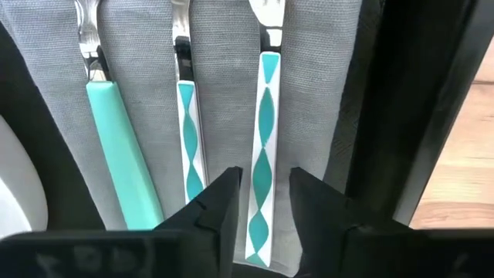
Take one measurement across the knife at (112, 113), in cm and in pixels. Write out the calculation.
Physical size: about 1.3 cm
Edge pixels: (94, 120), (125, 110)
Size in pixels = sqrt((125 - 94)^2 + (120 - 110)^2) = 33 px
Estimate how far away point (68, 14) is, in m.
0.087
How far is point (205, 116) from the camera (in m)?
0.104
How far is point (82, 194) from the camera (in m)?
0.147
